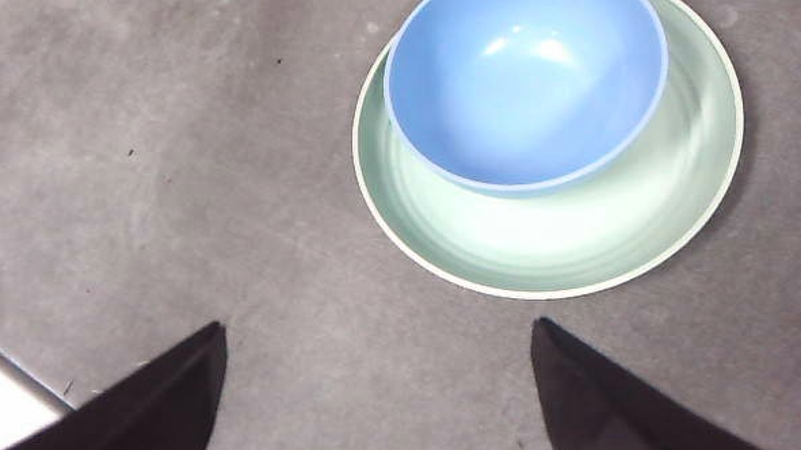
Distance from the claw tips to the bowl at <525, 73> is estimated at 27.5 cm.
Only counting the approach direction, the plate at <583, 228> is forward of the fingertip plane by 18.5 cm.
To bring the tool in line with the plate, nudge it right.
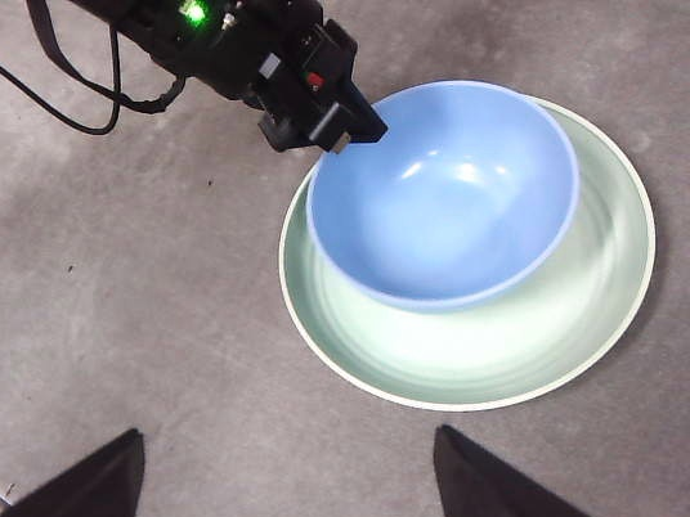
Distance from the claw tips to the bowl at <447, 193> is estimated at 27.8 cm.
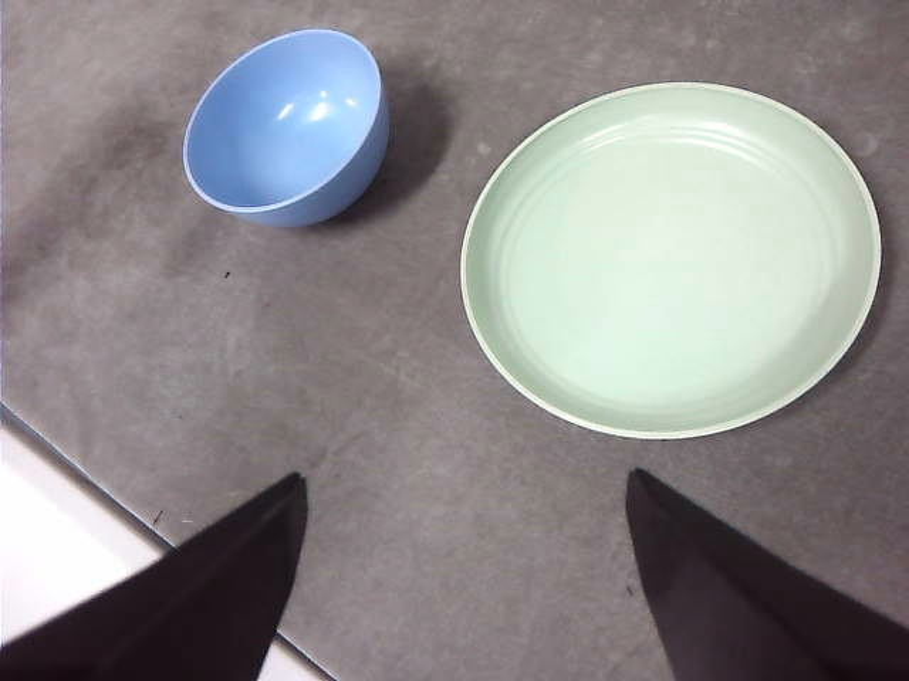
Distance from the claw tips to the bowl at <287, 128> is estimated at 38.4 cm.
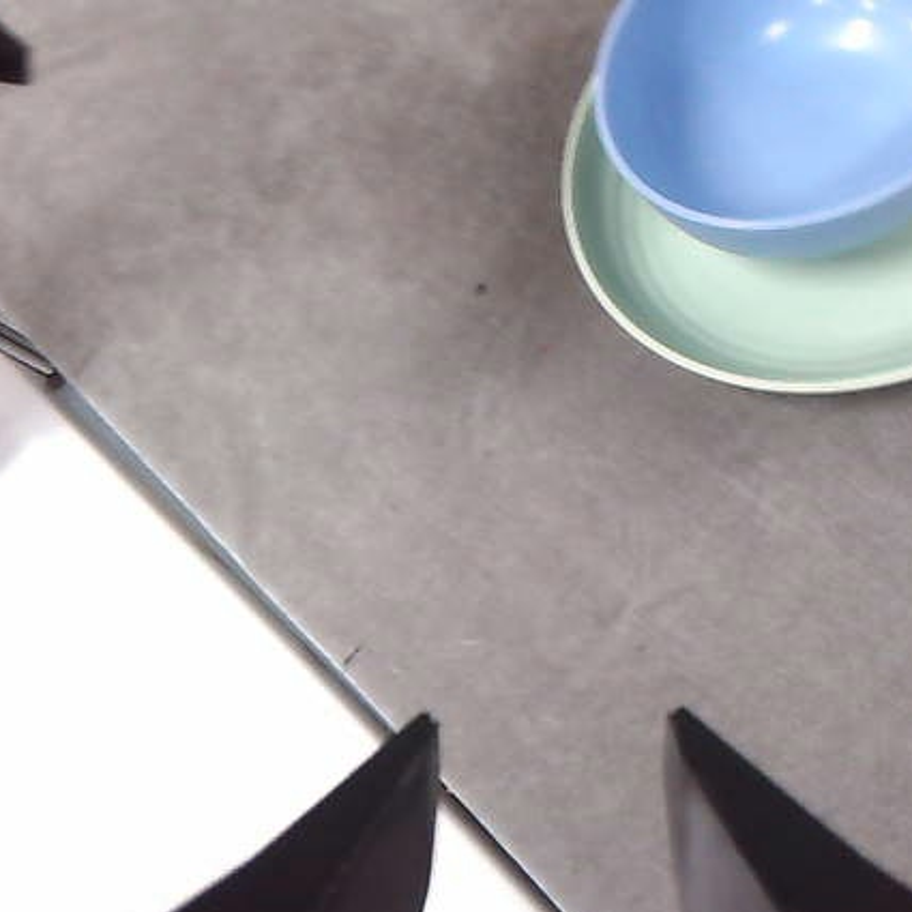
Distance from the claw tips to the bowl at <810, 106> is estimated at 30.9 cm.
